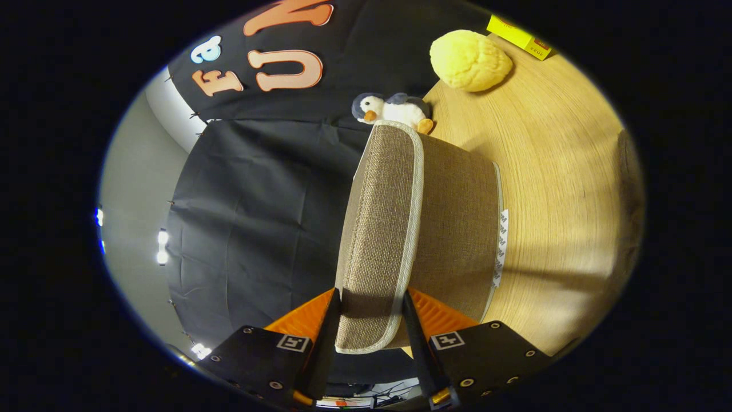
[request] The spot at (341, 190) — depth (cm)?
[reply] approx. 95.1 cm
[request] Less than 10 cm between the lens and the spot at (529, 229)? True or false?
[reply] false
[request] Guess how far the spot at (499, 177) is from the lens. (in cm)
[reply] approx. 21.6 cm
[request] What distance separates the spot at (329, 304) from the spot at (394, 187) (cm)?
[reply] approx. 11.1 cm
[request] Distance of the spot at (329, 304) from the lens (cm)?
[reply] approx. 11.6 cm
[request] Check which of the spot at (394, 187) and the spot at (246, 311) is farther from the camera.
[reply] the spot at (246, 311)
